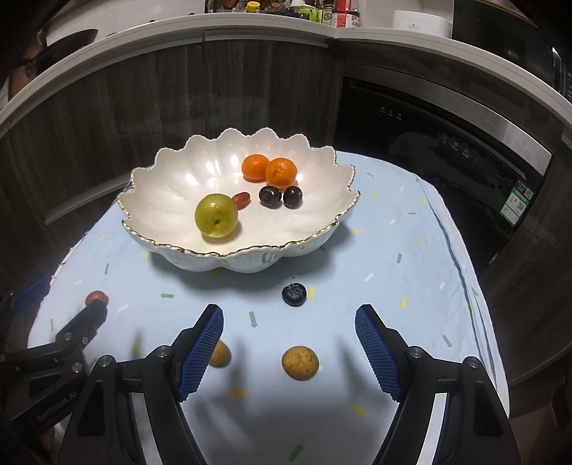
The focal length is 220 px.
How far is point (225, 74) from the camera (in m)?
0.41
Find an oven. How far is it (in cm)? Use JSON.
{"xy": [446, 142], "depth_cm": 34.3}
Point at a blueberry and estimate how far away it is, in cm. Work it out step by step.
Location: (294, 293)
Edges: (281, 294), (306, 294)
Span in pixels = 306 - 281 = 25 px
True span: about 2.2 cm
Distance from the camera = focal length * true span / span in pixels = 220 * 2.2 / 25 = 19.4 cm
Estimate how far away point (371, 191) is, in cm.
34.4
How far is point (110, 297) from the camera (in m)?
0.18
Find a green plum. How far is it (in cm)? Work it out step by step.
Location: (216, 215)
Edges: (216, 193), (216, 238)
Span in pixels = 238 - 193 = 45 px
True span: about 4.7 cm
Distance from the camera = focal length * true span / span in pixels = 220 * 4.7 / 45 = 23.0 cm
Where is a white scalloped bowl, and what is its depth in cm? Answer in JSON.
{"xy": [171, 178], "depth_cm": 28.6}
